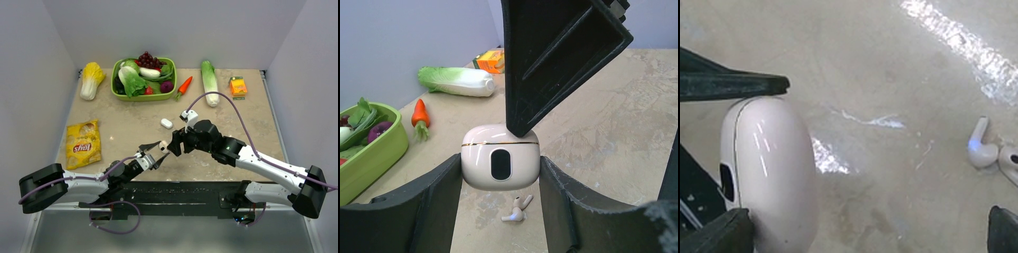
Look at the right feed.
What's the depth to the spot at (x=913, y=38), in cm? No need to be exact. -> Somewhere near 34 cm.
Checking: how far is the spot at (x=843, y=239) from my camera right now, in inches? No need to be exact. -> 13 in or so.
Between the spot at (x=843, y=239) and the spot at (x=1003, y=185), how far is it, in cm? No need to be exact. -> That's roughly 11 cm.
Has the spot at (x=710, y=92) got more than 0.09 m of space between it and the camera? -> Yes
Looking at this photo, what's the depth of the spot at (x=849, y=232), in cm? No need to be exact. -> 33 cm or so.
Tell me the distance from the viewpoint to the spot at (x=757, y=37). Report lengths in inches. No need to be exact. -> Estimated at 15 in.
